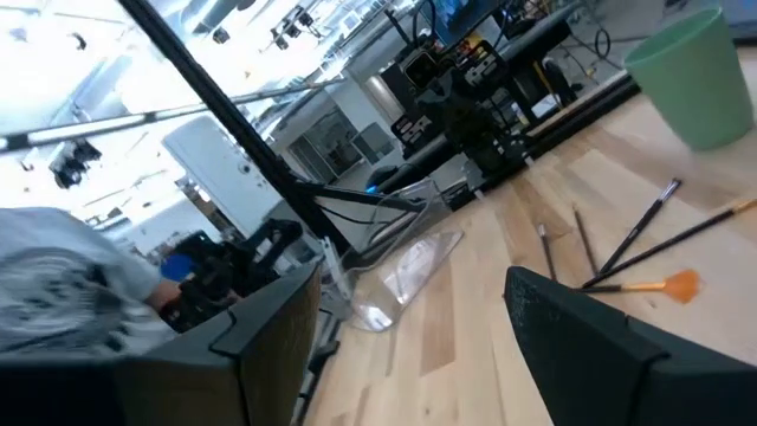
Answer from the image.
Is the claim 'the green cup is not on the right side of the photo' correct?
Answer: No.
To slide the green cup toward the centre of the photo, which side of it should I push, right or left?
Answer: Right.
